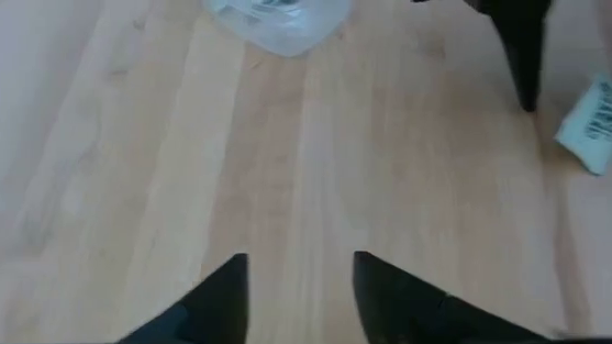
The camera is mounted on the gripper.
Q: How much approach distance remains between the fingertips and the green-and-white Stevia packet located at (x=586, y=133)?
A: 10.1 cm
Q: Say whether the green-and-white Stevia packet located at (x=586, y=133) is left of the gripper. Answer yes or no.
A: no
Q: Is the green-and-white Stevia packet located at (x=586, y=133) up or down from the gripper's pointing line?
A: up
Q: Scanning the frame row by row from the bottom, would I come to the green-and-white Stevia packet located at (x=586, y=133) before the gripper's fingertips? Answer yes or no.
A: no
